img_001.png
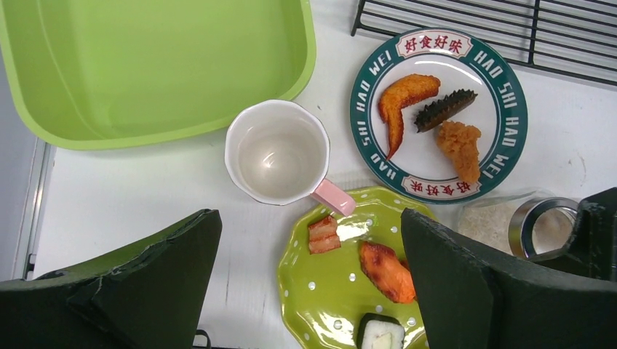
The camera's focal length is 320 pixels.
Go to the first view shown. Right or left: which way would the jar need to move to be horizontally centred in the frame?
left
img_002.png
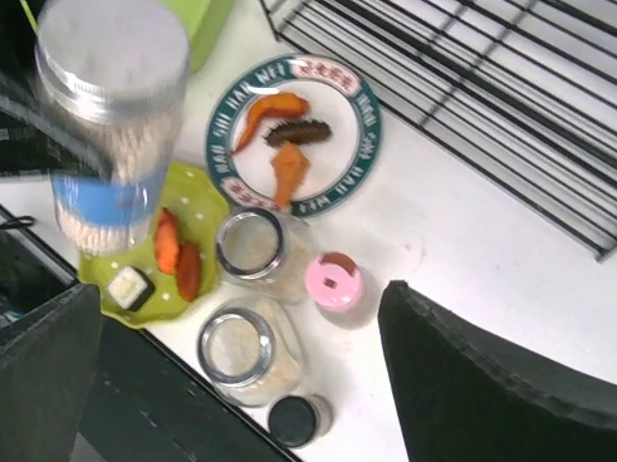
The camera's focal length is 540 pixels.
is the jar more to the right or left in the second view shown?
left
